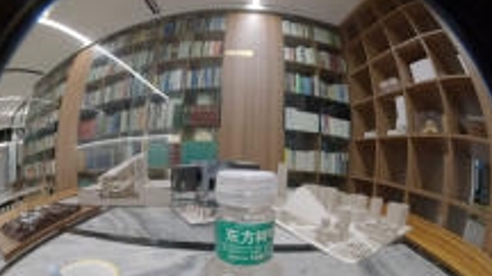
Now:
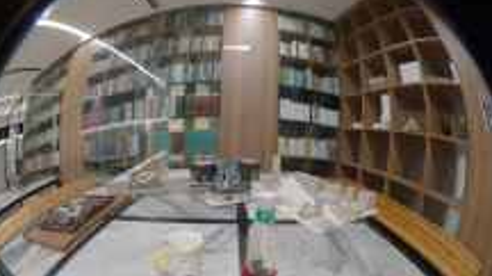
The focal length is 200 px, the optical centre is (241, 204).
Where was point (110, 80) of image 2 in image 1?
[107, 87]
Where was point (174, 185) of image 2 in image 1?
[151, 196]
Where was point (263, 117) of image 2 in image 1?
[267, 127]
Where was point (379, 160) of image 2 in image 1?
[395, 173]
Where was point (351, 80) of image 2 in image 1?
[361, 87]
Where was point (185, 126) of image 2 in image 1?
[183, 137]
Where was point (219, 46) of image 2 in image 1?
[220, 52]
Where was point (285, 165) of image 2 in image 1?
[292, 182]
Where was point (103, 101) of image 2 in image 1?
[99, 109]
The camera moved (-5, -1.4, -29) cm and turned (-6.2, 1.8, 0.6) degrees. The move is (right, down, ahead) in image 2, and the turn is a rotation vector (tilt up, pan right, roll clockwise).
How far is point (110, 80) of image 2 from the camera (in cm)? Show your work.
Same point in image 1: (107, 87)
Lens distortion: too large to triangulate
Estimated depth ~ 201.7 cm
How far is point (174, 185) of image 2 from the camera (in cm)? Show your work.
Same point in image 1: (151, 196)
Lens distortion: too large to triangulate
Estimated depth ~ 114.1 cm
